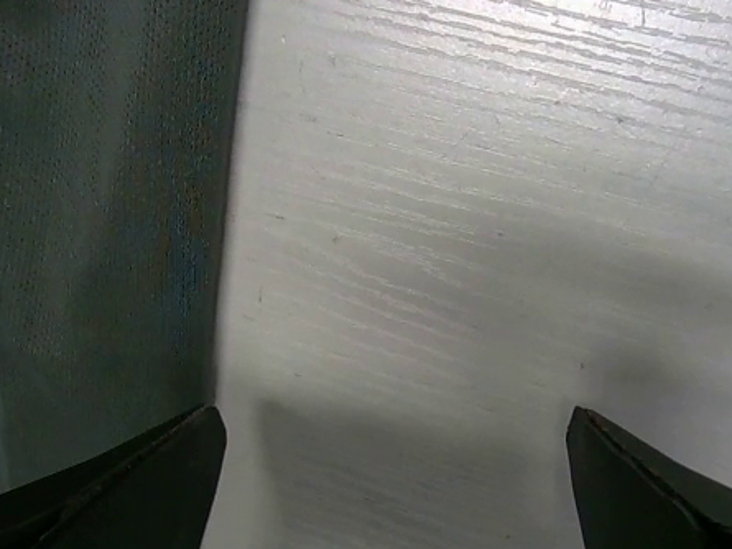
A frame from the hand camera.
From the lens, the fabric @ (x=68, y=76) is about 148 mm away.
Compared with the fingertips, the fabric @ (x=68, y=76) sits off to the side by 76 mm left.
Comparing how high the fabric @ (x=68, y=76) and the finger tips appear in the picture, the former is higher.
